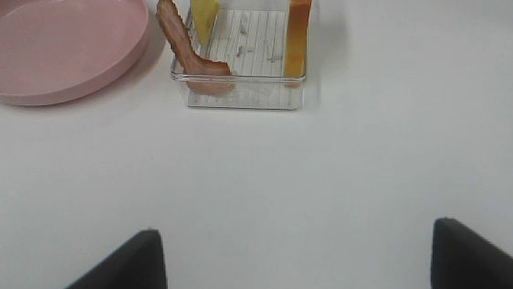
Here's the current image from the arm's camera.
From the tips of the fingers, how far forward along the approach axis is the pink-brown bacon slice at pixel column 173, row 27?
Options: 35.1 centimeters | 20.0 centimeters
35.1 centimeters
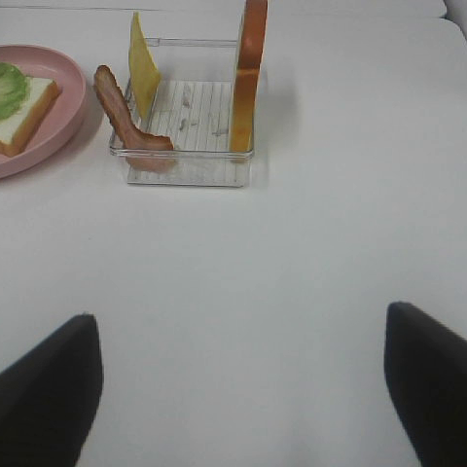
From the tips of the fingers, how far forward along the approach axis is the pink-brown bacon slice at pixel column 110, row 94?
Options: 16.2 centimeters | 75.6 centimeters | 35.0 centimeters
35.0 centimeters
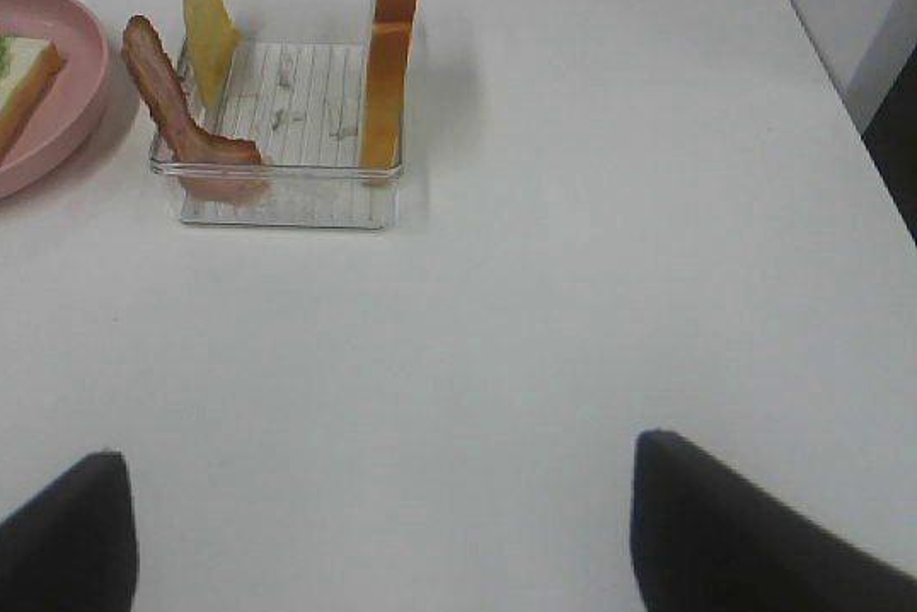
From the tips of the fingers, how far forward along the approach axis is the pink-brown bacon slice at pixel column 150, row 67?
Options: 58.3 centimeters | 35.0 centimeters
35.0 centimeters
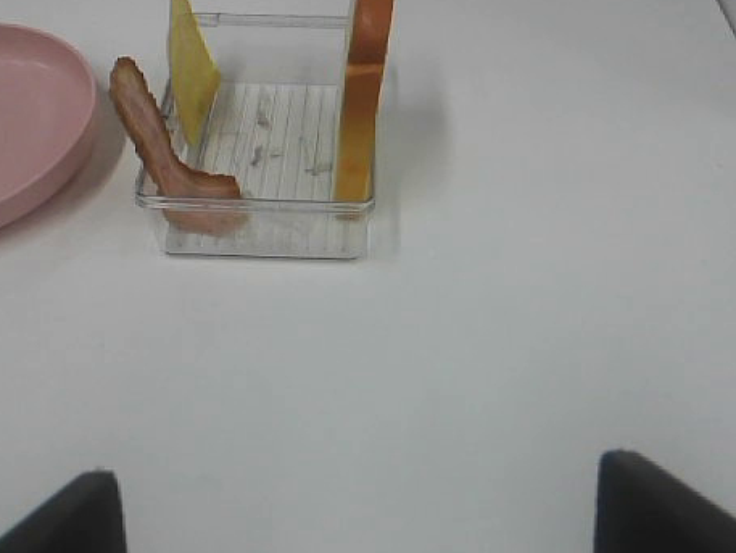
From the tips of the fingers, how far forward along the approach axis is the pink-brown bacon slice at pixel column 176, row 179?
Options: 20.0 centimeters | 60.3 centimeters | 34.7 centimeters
34.7 centimeters
